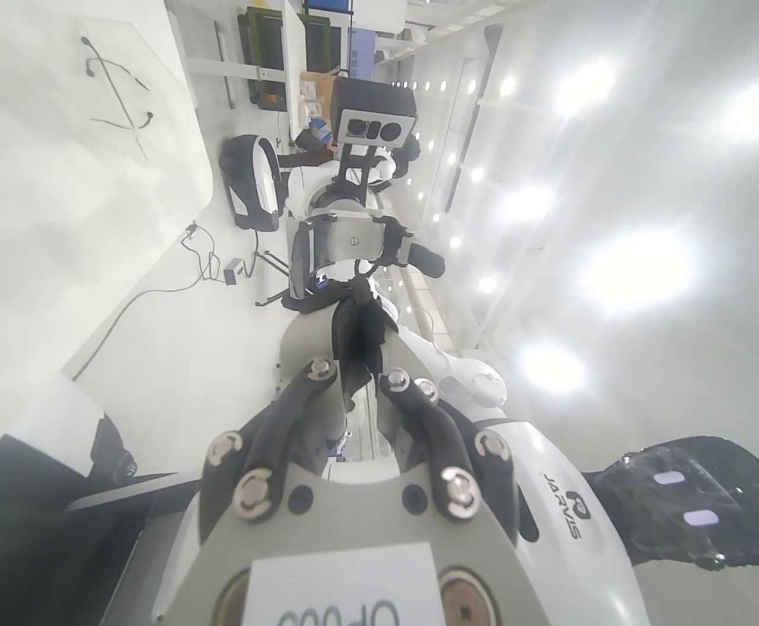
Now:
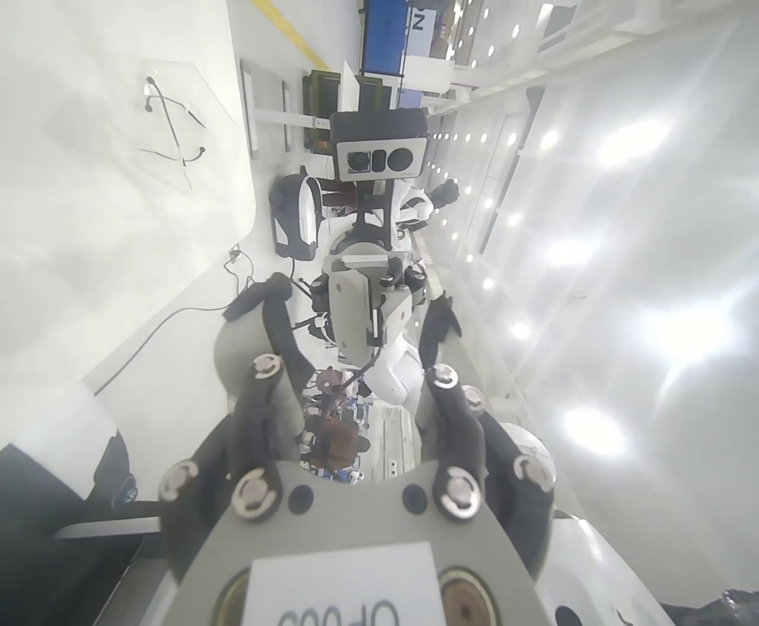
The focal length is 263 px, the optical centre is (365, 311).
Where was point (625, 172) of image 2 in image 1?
[579, 119]
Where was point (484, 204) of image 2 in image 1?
[447, 159]
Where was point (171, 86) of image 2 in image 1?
[109, 47]
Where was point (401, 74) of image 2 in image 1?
[350, 11]
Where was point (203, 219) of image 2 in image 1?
[163, 190]
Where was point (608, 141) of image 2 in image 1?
[563, 87]
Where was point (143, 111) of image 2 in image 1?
[84, 77]
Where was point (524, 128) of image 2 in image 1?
[483, 74]
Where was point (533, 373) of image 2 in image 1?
[499, 323]
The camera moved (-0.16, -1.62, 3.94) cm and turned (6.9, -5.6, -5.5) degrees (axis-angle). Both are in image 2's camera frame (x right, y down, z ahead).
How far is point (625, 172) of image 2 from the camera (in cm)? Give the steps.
In image 1: (579, 119)
Lens distortion: small
Corrected for the turn = (579, 119) rotated by (-6.9, 5.6, 5.5) degrees = (624, 172)
Shift in x = 624 − 625 = -1 px, too small to triangulate
Estimated depth ≈ 448.9 cm
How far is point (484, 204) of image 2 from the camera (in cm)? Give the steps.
In image 1: (447, 159)
Lens distortion: small
Corrected for the turn = (447, 159) rotated by (-6.9, 5.6, 5.5) degrees = (483, 203)
Shift in x = 483 − 484 = -1 px, too small to triangulate
Estimated depth ≈ 692.0 cm
